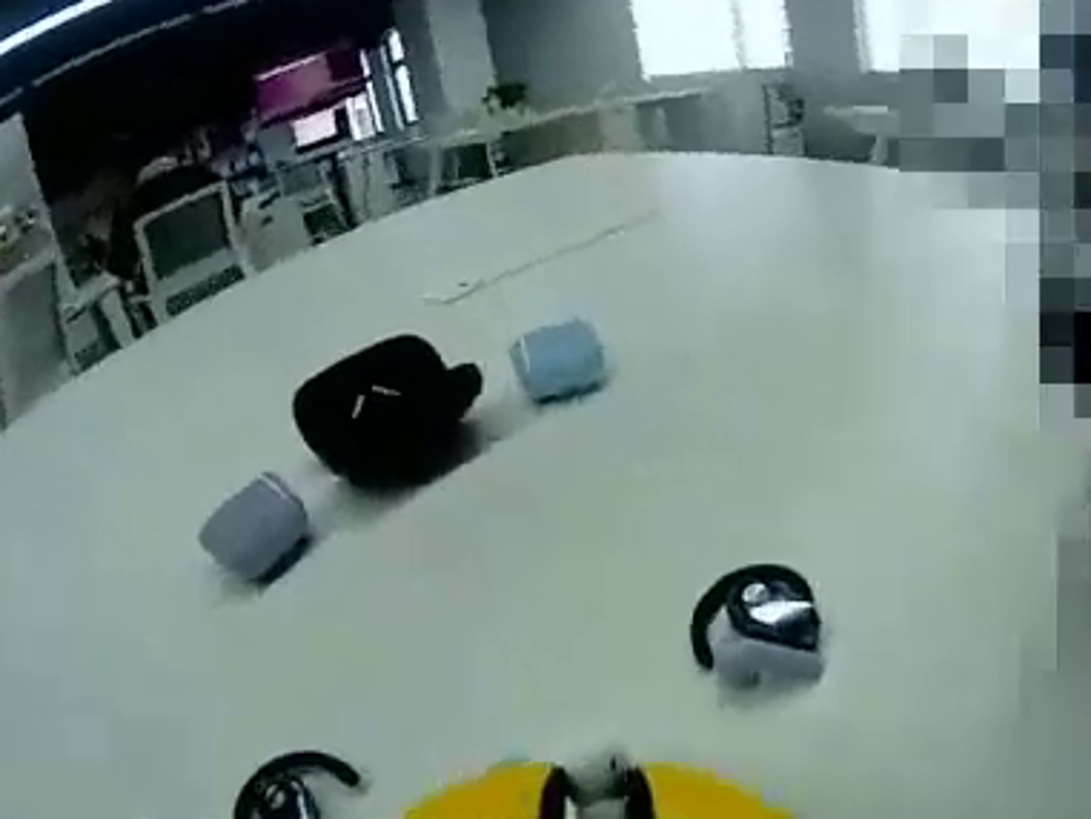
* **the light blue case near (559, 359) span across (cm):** 5
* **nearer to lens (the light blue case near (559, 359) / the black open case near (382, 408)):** black open case
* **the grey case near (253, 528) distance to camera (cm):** 24
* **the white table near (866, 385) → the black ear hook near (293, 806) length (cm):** 32
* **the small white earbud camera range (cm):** 11
